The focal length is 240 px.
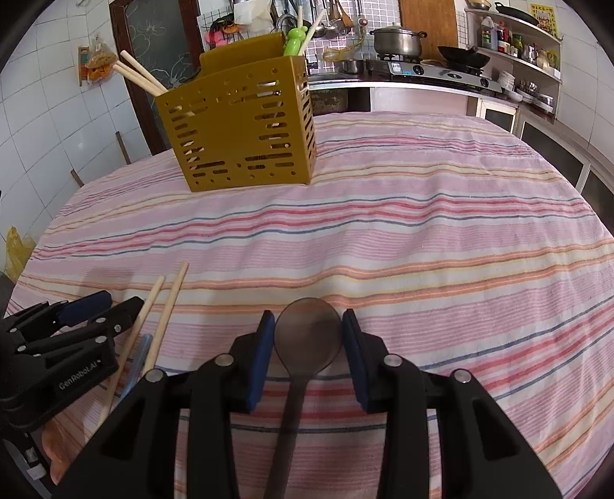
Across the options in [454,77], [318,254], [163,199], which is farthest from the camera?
[454,77]

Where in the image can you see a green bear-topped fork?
(294, 39)

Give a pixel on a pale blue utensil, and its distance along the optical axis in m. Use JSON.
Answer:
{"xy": [137, 359], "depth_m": 0.119}

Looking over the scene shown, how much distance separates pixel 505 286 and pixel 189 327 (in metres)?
0.212

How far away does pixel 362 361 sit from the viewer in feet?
0.246

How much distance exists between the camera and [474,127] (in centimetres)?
30.7

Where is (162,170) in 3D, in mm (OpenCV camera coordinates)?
(-242, -132, 331)

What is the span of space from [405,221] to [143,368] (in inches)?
8.56

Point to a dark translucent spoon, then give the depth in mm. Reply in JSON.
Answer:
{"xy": [308, 338], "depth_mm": 112}

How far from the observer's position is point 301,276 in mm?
152

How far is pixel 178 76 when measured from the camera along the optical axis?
1.078m

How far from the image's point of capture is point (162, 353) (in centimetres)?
12.3

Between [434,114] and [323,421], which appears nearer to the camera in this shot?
[323,421]

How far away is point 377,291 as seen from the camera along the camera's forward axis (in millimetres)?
136

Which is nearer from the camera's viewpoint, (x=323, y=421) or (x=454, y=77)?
(x=323, y=421)

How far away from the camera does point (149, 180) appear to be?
31.7cm

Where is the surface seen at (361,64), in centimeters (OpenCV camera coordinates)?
(30.9, -106.1, 104.3)

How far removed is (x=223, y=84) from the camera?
0.169 m

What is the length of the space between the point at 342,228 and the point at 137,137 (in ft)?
6.260

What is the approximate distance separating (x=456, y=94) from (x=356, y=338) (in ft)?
4.194
